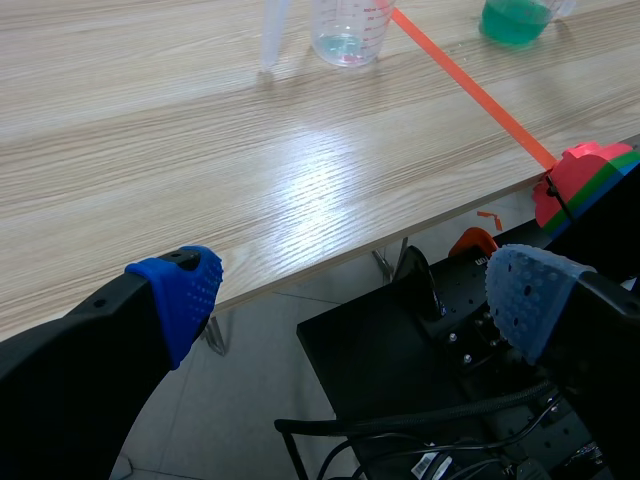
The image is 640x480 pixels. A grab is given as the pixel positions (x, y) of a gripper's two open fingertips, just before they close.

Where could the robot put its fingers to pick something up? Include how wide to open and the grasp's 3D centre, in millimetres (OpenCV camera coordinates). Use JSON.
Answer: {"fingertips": [[413, 286], [434, 275]], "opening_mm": 33, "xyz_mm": [133, 43, 518]}

